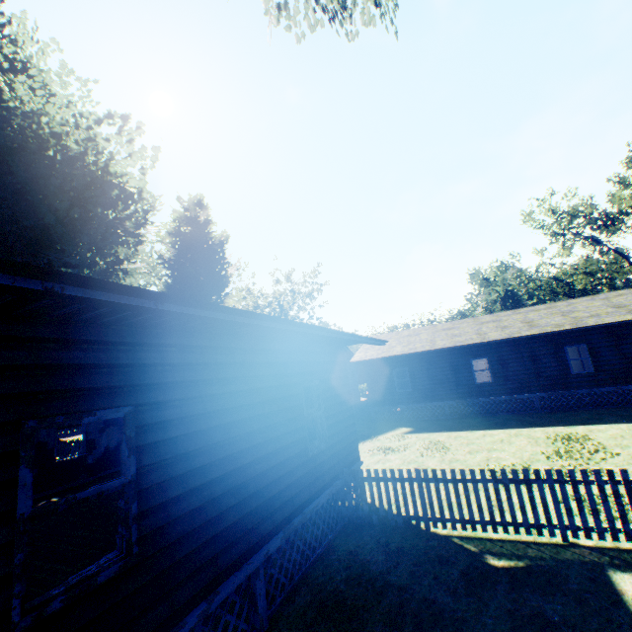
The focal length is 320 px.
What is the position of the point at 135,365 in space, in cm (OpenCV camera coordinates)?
(-215, 59, 377)

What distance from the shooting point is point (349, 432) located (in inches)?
359

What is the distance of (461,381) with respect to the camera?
66.9 feet

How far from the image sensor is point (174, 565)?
370cm

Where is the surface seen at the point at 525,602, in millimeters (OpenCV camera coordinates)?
(3069, 4195, 4621)

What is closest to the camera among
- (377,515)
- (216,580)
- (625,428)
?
(216,580)

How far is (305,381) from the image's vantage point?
742cm

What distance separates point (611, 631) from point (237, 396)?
582cm

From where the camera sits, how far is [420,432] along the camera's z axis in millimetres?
17500

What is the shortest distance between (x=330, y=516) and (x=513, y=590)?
13.6 ft

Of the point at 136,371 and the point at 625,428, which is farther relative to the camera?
the point at 625,428

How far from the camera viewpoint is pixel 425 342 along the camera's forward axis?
22.1m

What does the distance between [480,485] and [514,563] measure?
3.83 m

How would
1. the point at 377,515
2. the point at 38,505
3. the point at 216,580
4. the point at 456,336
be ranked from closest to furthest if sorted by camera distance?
the point at 216,580
the point at 377,515
the point at 38,505
the point at 456,336

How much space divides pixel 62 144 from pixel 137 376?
638 inches

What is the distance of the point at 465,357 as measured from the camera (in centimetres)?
2047

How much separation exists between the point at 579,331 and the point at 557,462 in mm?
11521

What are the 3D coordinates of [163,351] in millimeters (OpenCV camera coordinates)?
(-2003, 460, 4148)

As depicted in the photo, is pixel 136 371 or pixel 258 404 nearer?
pixel 136 371

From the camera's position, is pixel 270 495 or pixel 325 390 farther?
pixel 325 390

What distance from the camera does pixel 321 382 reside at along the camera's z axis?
26.8ft

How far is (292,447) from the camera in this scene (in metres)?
6.39

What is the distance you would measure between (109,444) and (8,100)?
15246mm
